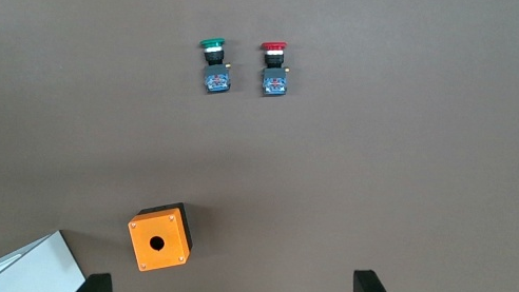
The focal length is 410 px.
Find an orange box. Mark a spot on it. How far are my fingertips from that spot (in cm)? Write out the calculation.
Where the fingertips would meet: pixel (234, 278), depth ≈ 16.4 cm
Orange box: pixel (158, 231), depth ≈ 60.5 cm
Forward = object depth - fingertip depth = 60.5 - 16.4 = 44.1 cm
Right of the fingertips ≈ -14.1 cm
Down from the fingertips ≈ 9.1 cm
Straight-line distance = sqrt(forward^2 + right^2 + down^2) = sqrt(44.1^2 + (-14.1)^2 + 9.1^2) = 47.2 cm
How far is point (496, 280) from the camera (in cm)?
66.7
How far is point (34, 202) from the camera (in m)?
0.666
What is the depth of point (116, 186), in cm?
66.0
